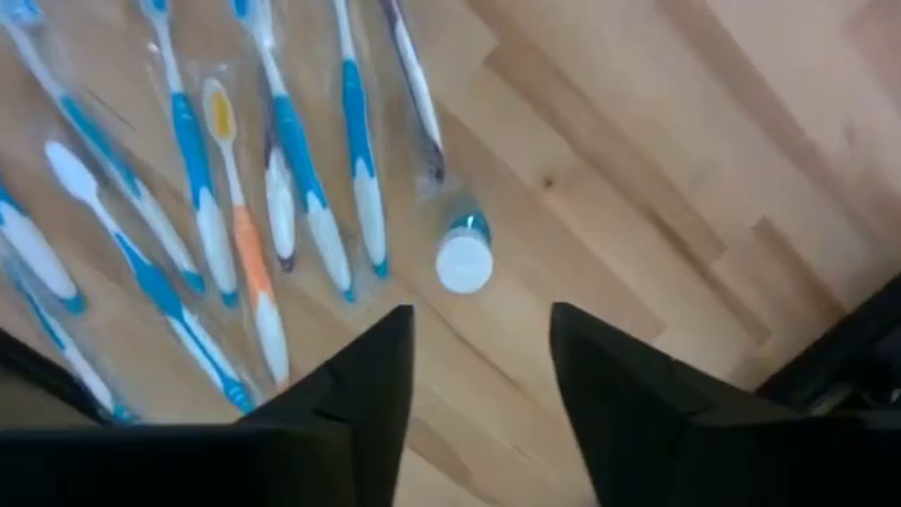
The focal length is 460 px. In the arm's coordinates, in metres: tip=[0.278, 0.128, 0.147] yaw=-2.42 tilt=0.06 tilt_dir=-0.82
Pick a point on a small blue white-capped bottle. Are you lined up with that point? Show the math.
Small blue white-capped bottle: at (465, 259)
Where the gripper would land: (476, 244)
Gap right in the image ≈ -0.004 m
Gap up in the image ≈ -0.006 m
Image right, in the arm's axes = (cos(yaw), sin(yaw)) = (cos(-2.42), sin(-2.42)) = (-0.751, -0.661)
Image up, in the arm's axes = (-sin(yaw), cos(yaw)) = (0.661, -0.751)
Move = gap right * image right + gap up * image up = -0.004 * (-0.751, -0.661) + (-0.006) * (0.661, -0.751) = (-0.001, 0.007) m
Goal = tip + move = (0.278, 0.128) + (-0.001, 0.007) = (0.277, 0.135) m
Length of the move = sqrt((-0.001)^2 + 0.007^2) = 0.007 m
Lined up (within 0.02 m)? 0.007 < 0.02, so yes
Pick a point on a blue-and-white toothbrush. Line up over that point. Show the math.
Blue-and-white toothbrush: at (368, 192)
Where the gripper would land: (476, 244)
Gap right in the image ≈ -0.056 m
Gap up in the image ≈ 0.005 m
Image right, in the arm's axes = (cos(yaw), sin(yaw)) = (cos(-2.42), sin(-2.42)) = (-0.751, -0.661)
Image up, in the arm's axes = (-sin(yaw), cos(yaw)) = (0.661, -0.751)
Move = gap right * image right + gap up * image up = -0.056 * (-0.751, -0.661) + 0.005 * (0.661, -0.751) = (0.045, 0.033) m
Goal = tip + move = (0.278, 0.128) + (0.045, 0.033) = (0.323, 0.161) m
Length of the move = sqrt(0.045^2 + 0.033^2) = 0.056 m
Already lined up (within 0.02 m)? 0.056 >= 0.02, so no
